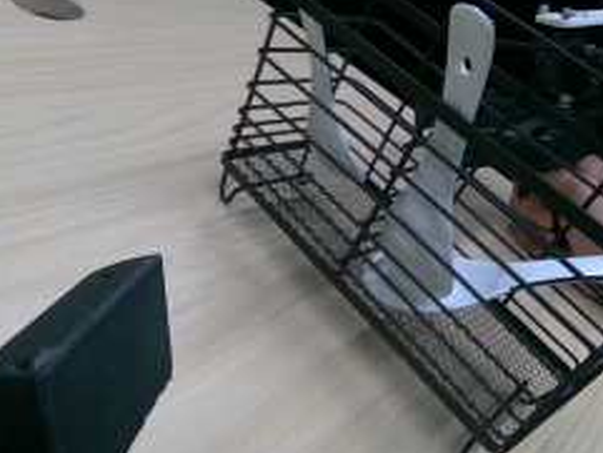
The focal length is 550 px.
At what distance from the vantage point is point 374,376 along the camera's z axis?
0.838 feet

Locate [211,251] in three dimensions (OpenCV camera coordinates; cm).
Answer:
(-4.6, 1.3, 28.6)

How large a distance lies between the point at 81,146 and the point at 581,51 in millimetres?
305

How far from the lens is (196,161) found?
0.342m

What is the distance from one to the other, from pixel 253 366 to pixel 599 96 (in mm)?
285

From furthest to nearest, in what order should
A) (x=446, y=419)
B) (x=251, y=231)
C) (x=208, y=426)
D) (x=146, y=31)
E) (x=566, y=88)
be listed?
1. (x=146, y=31)
2. (x=566, y=88)
3. (x=251, y=231)
4. (x=446, y=419)
5. (x=208, y=426)

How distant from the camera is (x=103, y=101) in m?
0.360

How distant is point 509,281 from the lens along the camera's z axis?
0.235 meters

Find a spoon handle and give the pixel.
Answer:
(459, 83)

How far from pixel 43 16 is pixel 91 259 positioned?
9.98 inches

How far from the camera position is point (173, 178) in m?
0.322

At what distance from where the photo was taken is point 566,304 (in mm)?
355

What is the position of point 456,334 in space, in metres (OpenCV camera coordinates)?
(0.080, 0.056, 0.273)

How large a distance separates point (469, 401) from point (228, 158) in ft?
0.565

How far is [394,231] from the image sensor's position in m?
0.226

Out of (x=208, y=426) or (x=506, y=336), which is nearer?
(x=208, y=426)

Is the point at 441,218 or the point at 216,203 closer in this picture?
the point at 441,218

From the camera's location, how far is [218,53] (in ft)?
1.552
